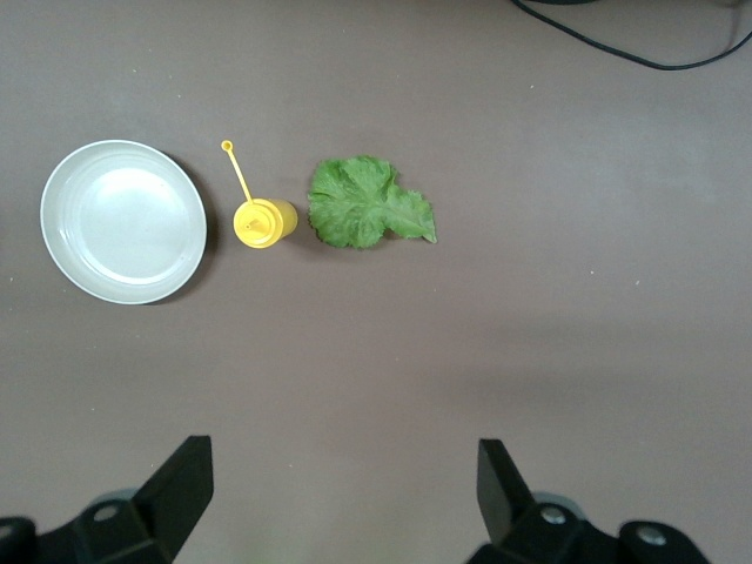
The distance between the lens and the leaf is 56.6 centimeters.
Looking through the wrist camera, the vertical separation between the gripper's forward line and the leaf is 11.8 centimeters up.
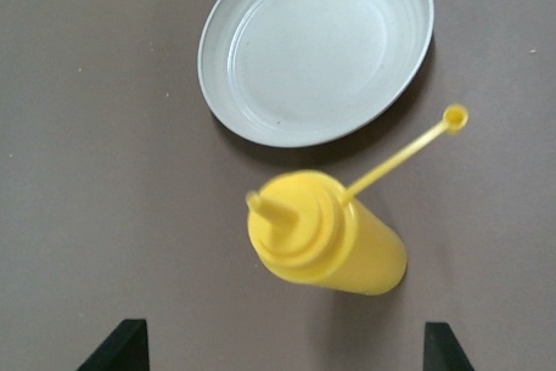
The distance between the lens and the yellow squeeze bottle is 18.3 centimeters.
Looking through the wrist camera, the vertical separation between the gripper's forward line and the yellow squeeze bottle is 2.9 centimeters up.
